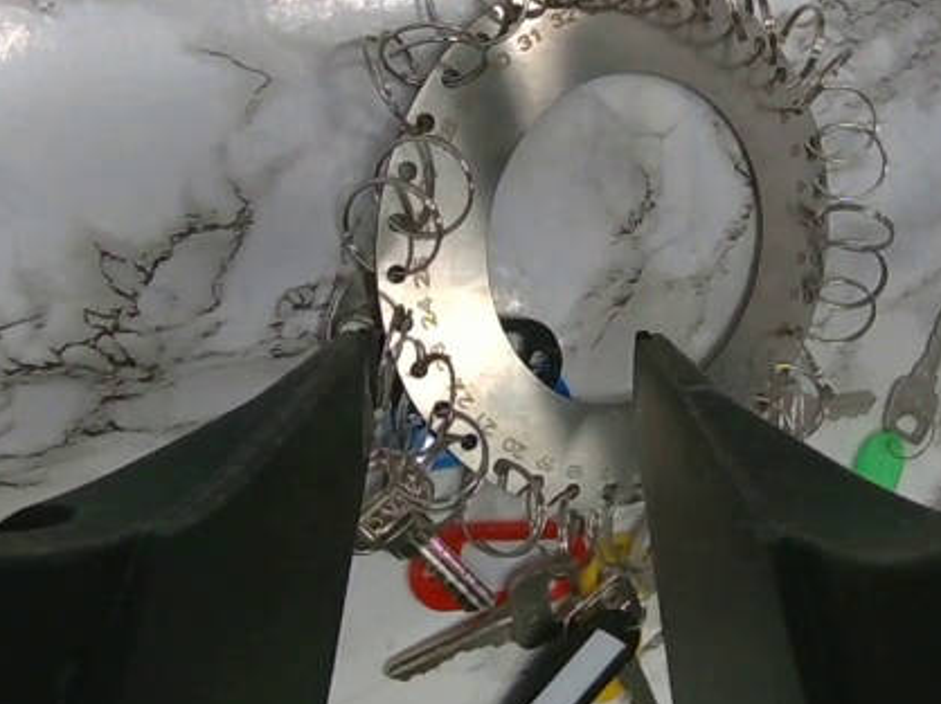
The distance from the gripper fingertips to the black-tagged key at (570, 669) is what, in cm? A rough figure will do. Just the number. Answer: 13
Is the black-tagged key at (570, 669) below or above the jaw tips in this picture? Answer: below
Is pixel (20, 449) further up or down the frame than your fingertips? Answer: down
